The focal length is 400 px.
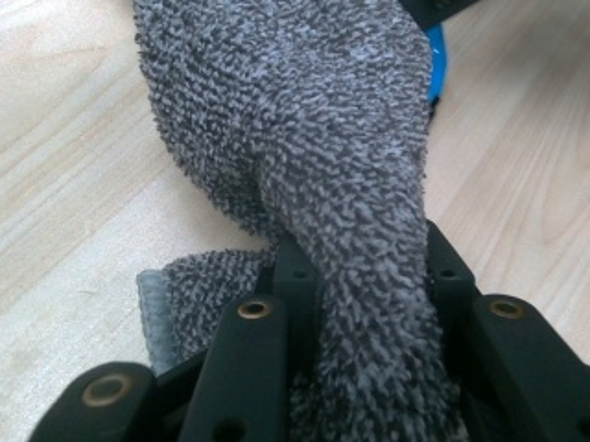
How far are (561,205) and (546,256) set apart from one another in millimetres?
25

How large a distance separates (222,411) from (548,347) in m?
0.047

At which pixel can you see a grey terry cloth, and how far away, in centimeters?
(314, 139), 7.6 centimeters

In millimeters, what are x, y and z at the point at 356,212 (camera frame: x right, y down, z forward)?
(11, -1, 71)

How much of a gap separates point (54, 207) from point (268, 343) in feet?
0.313

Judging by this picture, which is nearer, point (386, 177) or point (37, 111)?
point (386, 177)

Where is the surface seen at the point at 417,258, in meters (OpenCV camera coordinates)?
(0.022, 0.007, 0.070)

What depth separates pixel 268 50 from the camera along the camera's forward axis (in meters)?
0.084

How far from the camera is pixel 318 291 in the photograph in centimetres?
7.2

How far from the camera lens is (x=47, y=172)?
4.97 inches

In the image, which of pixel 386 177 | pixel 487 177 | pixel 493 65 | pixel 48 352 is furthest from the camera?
pixel 493 65

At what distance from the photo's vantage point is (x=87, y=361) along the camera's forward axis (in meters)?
0.111

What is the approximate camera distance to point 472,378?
0.065 meters

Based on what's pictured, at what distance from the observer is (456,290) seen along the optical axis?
0.069m

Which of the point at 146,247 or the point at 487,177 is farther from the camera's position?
the point at 487,177

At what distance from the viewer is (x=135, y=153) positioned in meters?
0.133

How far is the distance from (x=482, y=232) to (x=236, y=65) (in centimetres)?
10.9

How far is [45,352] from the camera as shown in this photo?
0.363 feet
